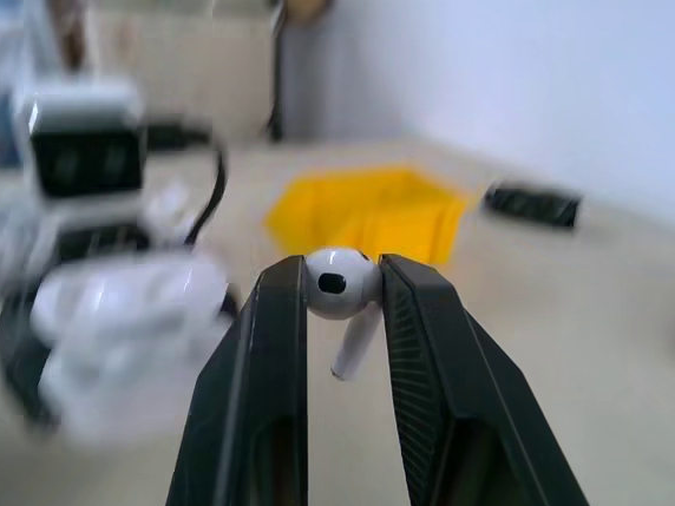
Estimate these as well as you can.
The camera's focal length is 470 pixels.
Question: Identify whichever of the spot at pixel (116, 92) and the spot at pixel (384, 265) lies farther from the camera. Return JSON.
Answer: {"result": "spot at pixel (116, 92)"}

Question: Does the camera see the spot at pixel (120, 94) from a shorter distance than the spot at pixel (525, 388)? Return JSON.
Answer: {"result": false}

Question: Estimate the true distance between the spot at pixel (384, 265) and the spot at pixel (116, 92). Use meters. Return JSON.
Answer: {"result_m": 0.15}

Question: How much distance separates the camera from the spot at pixel (91, 148), in meters? Return JSON.
Answer: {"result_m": 0.18}

Question: What's the depth to the spot at pixel (476, 363), in meters? Return JSON.
Answer: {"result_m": 0.06}

Question: Determine whether the spot at pixel (430, 449) is positioned at a distance of less than 0.08 metres from the camera. Return JSON.
Answer: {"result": true}

Question: how far between the spot at pixel (120, 94) and the spot at pixel (430, 449)
Use meters. Return JSON.
Answer: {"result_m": 0.19}

